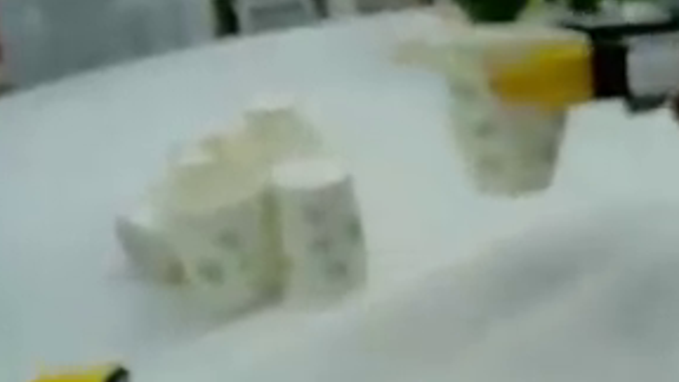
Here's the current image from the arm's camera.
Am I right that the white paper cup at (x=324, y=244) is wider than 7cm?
No.
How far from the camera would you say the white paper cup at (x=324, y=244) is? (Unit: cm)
29
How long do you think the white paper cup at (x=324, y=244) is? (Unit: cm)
9
